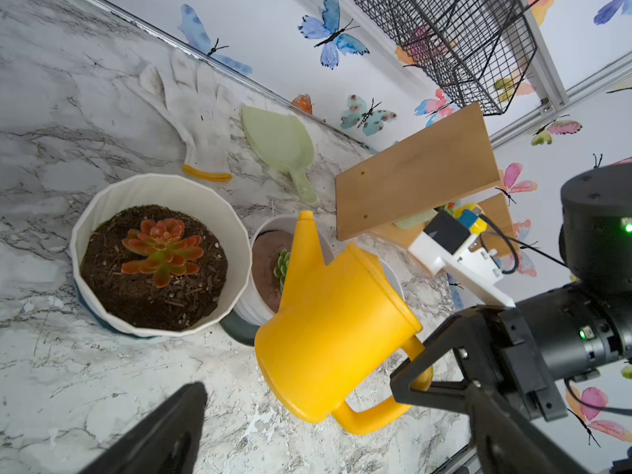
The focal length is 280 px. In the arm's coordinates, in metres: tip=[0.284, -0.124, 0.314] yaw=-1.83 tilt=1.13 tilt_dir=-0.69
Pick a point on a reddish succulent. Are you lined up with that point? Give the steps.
Reddish succulent: pixel (160, 251)
Going straight down, the gripper lands at: (147, 401)
Gap right in the image ≈ -0.040 m (measured parallel to the ground, though from here the point appears right of the landing spot)
Gap up in the image ≈ 0.113 m
Image right, in the arm's axes = (cos(yaw), sin(yaw)) = (cos(-1.83), sin(-1.83)) = (-0.256, -0.967)
Image up, in the arm's axes = (-sin(yaw), cos(yaw)) = (0.967, -0.256)
Move = gap right * image right + gap up * image up = -0.040 * (-0.256, -0.967) + 0.113 * (0.967, -0.256) = (0.120, 0.010) m
New position = tip + move = (0.284, -0.124) + (0.120, 0.010) = (0.404, -0.114) m
Length of the move = sqrt(0.120^2 + 0.010^2) = 0.120 m
Lined up (within 0.02 m)? 0.120 >= 0.02, so no
